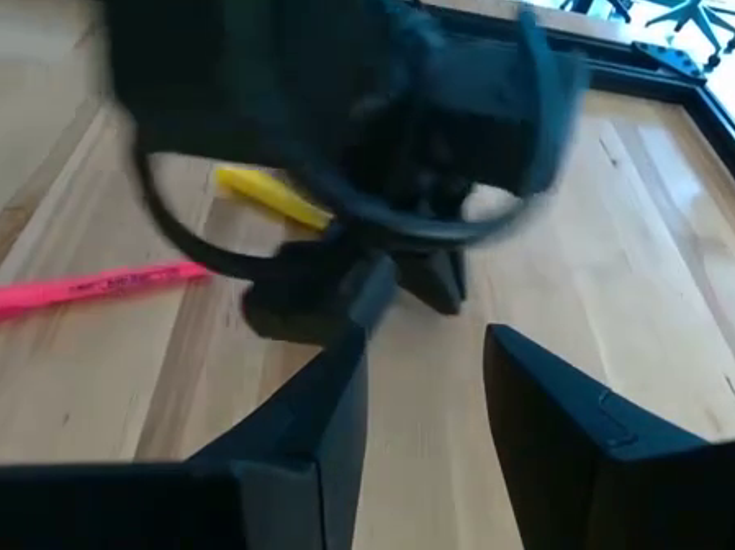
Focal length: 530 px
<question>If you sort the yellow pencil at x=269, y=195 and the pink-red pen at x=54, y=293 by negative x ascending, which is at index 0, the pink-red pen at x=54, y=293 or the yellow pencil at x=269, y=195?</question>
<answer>the yellow pencil</answer>
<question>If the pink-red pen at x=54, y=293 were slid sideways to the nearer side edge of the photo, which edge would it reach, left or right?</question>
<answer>left</answer>
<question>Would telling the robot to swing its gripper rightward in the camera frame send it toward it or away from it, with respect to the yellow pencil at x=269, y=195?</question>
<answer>away from it</answer>
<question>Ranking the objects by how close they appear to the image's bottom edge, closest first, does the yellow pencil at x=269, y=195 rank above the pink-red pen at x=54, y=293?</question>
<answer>no</answer>
